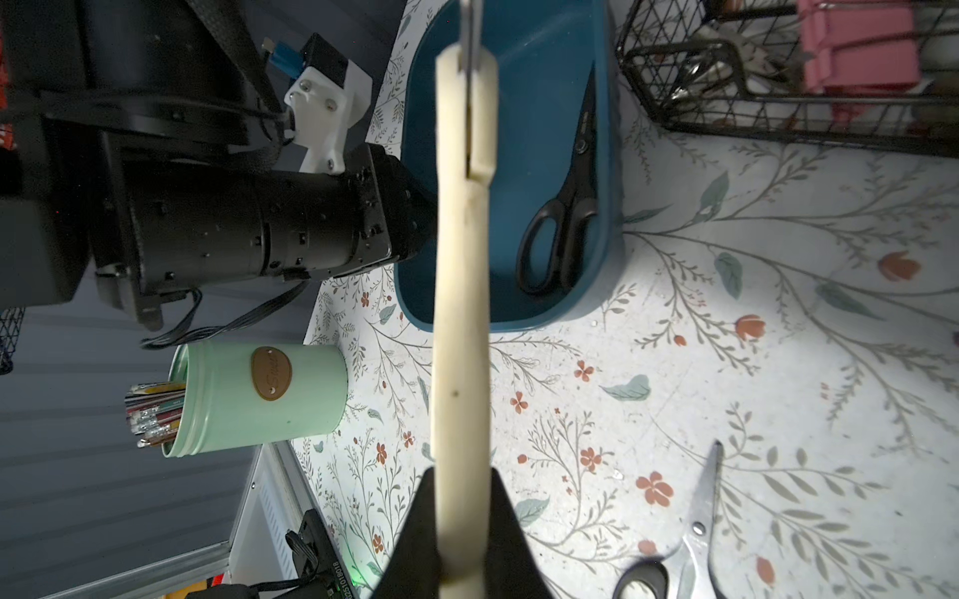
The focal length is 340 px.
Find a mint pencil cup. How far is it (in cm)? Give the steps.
Location: (259, 399)
Endpoints: (244, 343), (260, 443)
Size in the image = sqrt((260 - 244)**2 + (443 - 343)**2) = 101 px
Physical size ~ 9.9 cm
Distance = focal length * physical size / size in the image = 340 * 9.9 / 101 = 33.3 cm
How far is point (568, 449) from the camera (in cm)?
21.8
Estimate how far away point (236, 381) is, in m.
0.32
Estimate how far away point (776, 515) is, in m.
0.15
